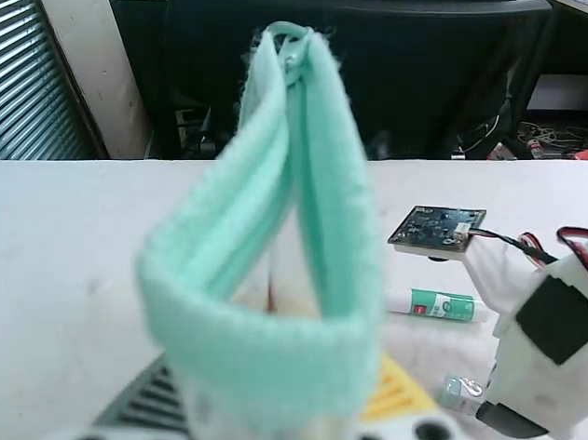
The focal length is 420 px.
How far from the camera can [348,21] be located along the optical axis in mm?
459

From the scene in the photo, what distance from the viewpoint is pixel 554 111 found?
215.6 centimetres

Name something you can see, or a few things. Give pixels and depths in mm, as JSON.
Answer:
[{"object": "green-and-white glue stick", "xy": [430, 304], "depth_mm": 328}]

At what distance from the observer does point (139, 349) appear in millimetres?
306

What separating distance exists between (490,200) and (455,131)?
17.0cm

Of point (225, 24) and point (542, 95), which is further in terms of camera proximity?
point (542, 95)

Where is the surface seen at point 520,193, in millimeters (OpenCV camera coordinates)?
(256, -31, 478)

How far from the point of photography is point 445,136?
0.603 meters

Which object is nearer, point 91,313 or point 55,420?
point 55,420

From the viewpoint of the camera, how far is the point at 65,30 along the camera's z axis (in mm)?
1091

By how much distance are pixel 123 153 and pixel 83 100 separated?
0.242 m

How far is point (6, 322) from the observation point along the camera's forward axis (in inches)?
12.62

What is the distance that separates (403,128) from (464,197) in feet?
0.511

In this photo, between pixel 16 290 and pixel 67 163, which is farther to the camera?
pixel 67 163

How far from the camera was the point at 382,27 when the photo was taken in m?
0.462

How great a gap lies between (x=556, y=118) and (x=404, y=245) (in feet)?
7.863

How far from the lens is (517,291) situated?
0.195m

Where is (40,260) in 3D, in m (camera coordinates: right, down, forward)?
(-0.226, 0.036, 0.376)
